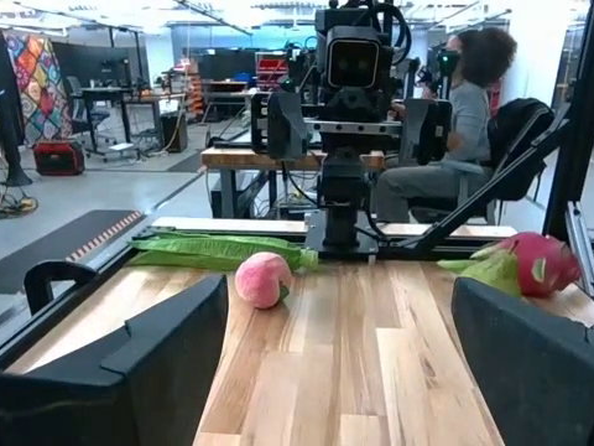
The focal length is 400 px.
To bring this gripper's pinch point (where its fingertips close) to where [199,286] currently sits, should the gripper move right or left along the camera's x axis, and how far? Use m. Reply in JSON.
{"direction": "left", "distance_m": 0.037}

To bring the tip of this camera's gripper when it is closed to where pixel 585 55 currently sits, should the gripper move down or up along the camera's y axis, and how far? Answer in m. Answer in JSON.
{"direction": "up", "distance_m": 0.257}

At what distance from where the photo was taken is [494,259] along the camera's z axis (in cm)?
50.1

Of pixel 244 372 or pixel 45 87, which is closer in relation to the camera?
pixel 244 372

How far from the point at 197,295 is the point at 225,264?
56.7cm

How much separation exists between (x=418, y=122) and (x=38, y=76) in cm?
595.7

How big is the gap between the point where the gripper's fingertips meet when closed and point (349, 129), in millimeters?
303

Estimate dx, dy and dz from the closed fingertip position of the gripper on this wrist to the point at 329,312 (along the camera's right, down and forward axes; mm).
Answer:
(30, 101, 427)

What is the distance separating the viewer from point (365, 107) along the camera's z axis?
0.375 meters

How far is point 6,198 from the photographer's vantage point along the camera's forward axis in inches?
143.45

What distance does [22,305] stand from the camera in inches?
85.11

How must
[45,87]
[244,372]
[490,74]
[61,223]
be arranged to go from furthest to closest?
[45,87] → [61,223] → [490,74] → [244,372]

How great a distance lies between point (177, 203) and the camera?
146.58 inches

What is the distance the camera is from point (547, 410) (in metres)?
0.069

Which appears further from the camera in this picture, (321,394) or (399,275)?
(399,275)

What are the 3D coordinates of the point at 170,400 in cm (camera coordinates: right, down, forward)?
(-2.3, 3.2, 7.2)

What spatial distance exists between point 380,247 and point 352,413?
353mm

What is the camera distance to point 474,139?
1721 mm

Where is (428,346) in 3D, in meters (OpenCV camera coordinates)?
(0.156, 0.145, 0.465)

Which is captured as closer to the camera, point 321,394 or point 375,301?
point 321,394

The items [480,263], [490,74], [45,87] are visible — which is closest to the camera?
[480,263]

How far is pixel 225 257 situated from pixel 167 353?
0.582m

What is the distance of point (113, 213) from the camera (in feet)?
11.527

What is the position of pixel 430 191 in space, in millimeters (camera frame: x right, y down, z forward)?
(597, -141, 1775)

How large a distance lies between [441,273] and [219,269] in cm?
35.8

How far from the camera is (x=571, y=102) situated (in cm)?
56.9

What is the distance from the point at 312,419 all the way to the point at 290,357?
9.1 cm
